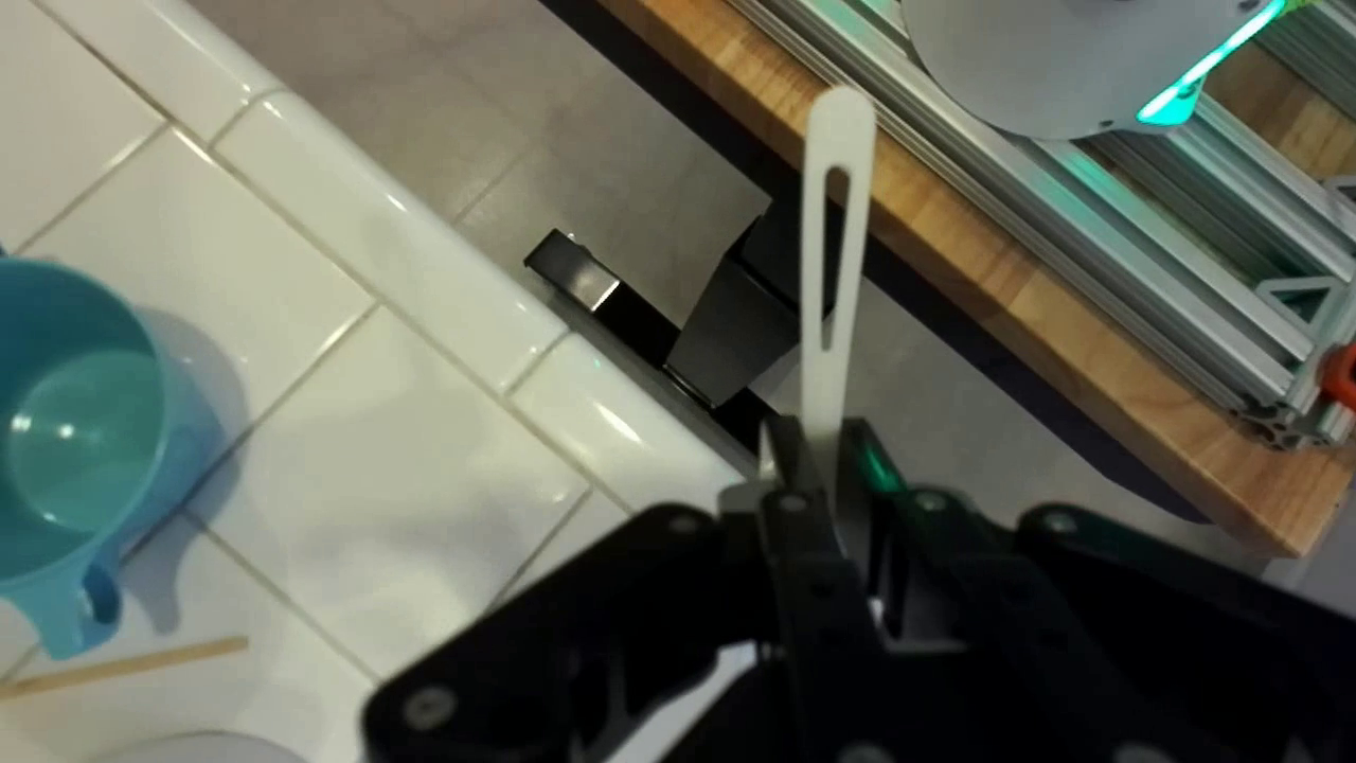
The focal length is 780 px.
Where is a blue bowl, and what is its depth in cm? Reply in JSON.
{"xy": [85, 425], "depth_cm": 28.4}
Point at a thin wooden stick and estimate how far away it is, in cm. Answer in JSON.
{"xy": [132, 664], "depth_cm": 27.8}
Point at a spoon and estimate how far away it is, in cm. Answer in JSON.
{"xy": [825, 383], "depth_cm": 16.7}
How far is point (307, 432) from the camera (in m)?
0.30
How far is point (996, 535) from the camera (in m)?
0.12
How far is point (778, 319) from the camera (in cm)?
68.2
